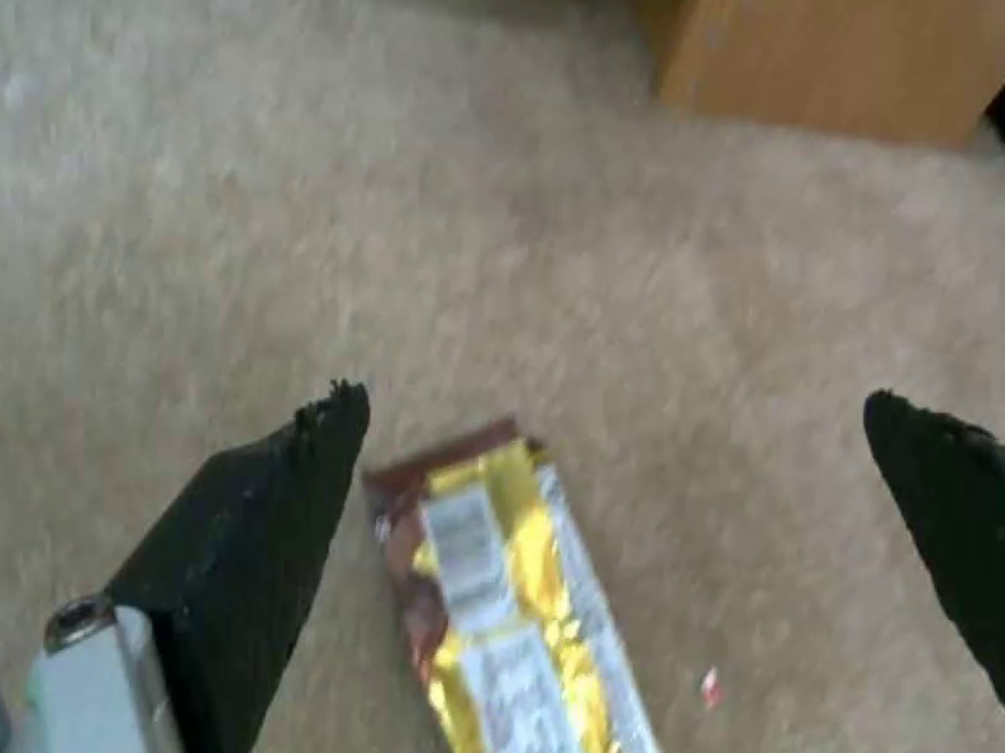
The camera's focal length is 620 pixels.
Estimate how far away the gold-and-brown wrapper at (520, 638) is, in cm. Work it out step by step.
Physical size: about 6.7 cm
Endpoints: (420, 679), (607, 604)
Size in the image = sqrt((607 - 420)^2 + (679 - 604)^2) = 201 px
Depth = focal length * physical size / size in the image = 620 * 6.7 / 201 = 20.7 cm
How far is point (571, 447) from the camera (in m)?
0.26
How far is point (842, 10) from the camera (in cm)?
39.7
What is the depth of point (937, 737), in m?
0.27
